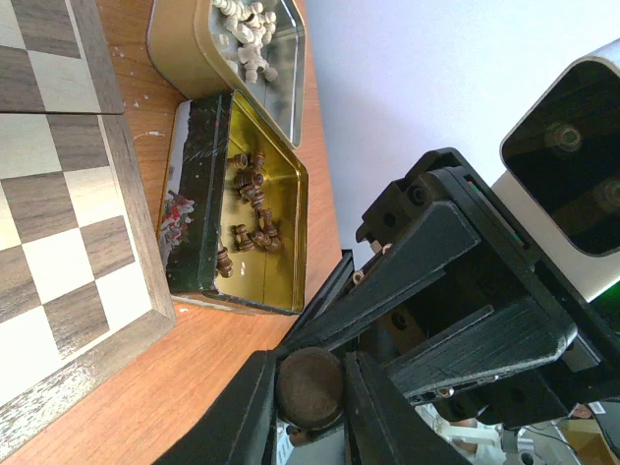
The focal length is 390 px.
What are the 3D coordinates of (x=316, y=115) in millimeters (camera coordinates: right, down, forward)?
(12, -209, 687)

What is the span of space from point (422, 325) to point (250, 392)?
0.311 feet

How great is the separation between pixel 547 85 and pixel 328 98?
0.380m

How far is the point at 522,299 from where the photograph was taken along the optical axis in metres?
0.116

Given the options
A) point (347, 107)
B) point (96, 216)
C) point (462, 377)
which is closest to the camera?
point (462, 377)

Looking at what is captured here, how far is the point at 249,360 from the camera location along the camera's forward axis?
0.084m

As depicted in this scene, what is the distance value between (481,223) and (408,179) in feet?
0.126

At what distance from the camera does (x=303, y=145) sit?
609 millimetres

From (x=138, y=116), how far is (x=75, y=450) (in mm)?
219

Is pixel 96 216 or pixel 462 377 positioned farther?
pixel 96 216

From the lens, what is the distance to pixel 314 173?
65.6 centimetres

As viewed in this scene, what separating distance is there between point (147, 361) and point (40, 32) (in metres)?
0.209

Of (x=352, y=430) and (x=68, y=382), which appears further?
(x=68, y=382)

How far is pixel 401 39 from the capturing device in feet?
2.281

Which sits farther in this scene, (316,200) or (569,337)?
(316,200)

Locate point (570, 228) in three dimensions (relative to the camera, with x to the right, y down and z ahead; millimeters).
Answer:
(76, -1, 112)

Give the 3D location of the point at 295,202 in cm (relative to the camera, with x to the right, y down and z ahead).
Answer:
(-1.7, -3.6, 45.5)

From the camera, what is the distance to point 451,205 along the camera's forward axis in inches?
5.07

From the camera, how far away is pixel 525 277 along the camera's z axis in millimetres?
121

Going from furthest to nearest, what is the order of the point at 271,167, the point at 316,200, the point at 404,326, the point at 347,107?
the point at 347,107
the point at 316,200
the point at 271,167
the point at 404,326

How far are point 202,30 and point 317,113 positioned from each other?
0.433 metres

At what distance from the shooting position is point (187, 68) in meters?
0.299

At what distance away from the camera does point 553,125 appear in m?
0.101
